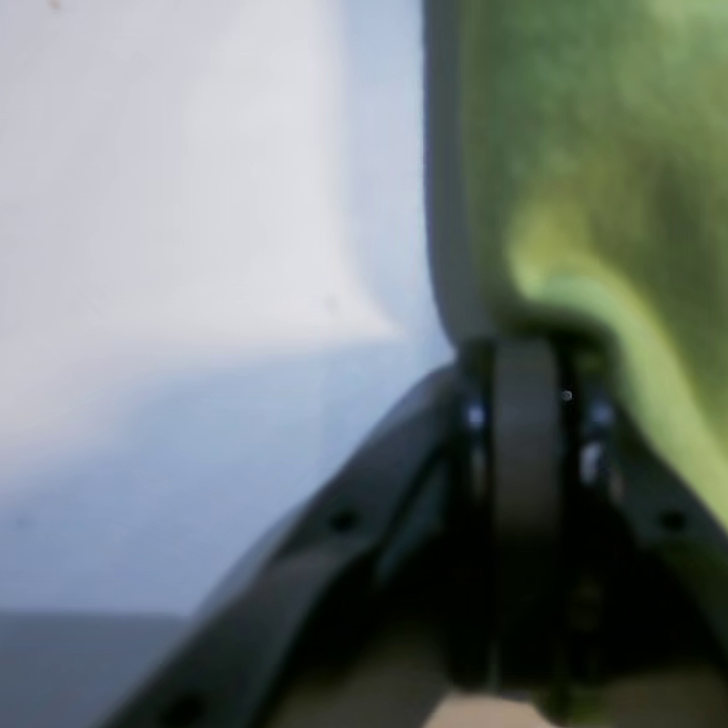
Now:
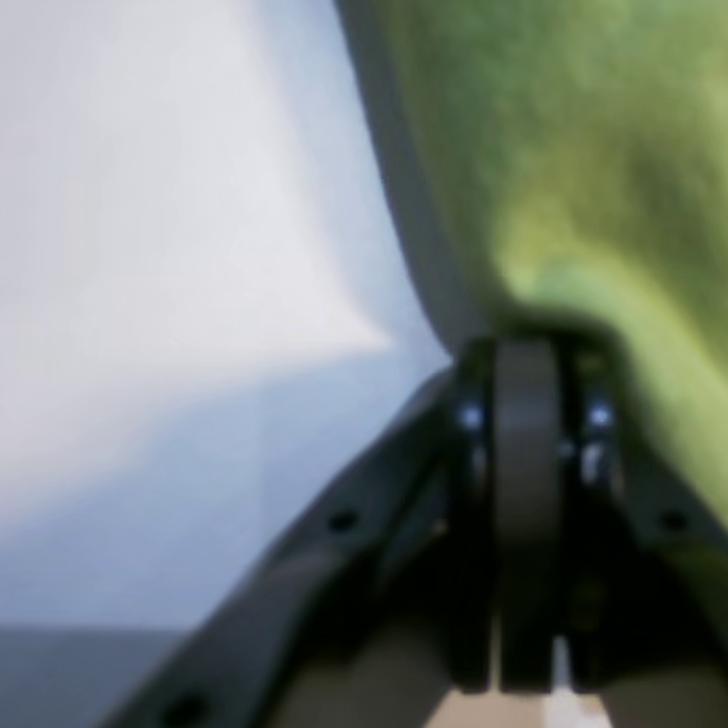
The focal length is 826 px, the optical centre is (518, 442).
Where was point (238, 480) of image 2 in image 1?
hidden
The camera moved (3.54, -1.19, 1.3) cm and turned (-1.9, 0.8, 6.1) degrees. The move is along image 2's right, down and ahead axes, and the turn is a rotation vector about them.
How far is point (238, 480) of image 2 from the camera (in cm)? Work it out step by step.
In image 1: hidden, so can't triangulate
Depth by eye ~ 11.9 cm
